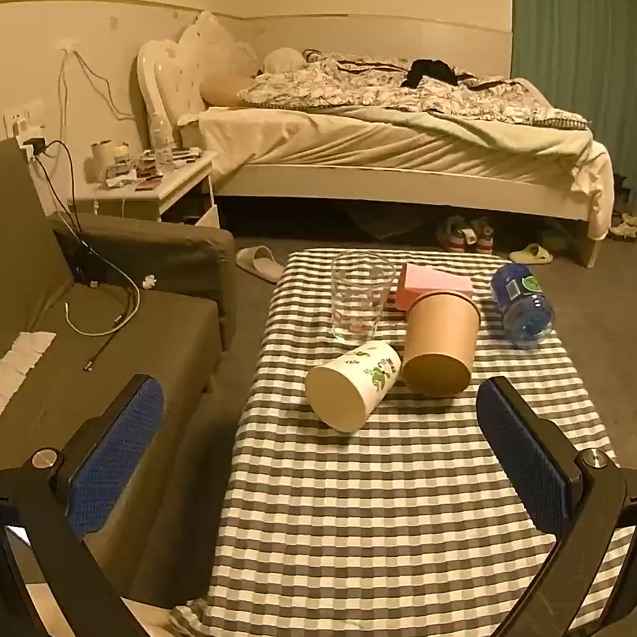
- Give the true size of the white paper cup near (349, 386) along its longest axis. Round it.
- 9cm.
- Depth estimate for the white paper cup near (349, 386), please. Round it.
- 32cm.
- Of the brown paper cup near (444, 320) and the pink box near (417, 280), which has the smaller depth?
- The brown paper cup.
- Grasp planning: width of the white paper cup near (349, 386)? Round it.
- 6cm.
